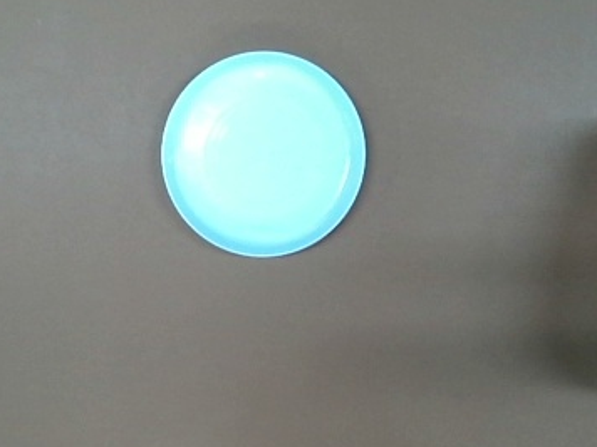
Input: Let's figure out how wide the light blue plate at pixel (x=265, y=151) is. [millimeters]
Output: about 186 millimeters
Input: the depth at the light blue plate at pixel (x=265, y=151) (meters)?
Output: about 0.602 meters
